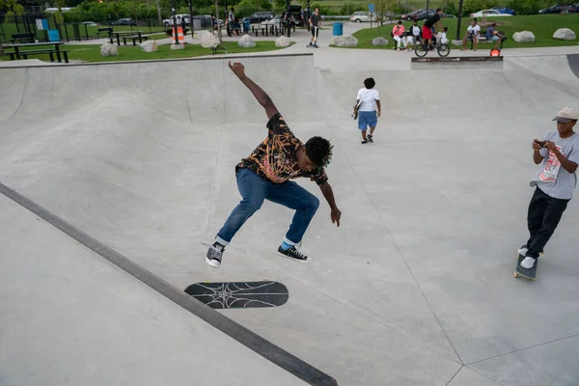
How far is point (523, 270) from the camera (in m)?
4.410
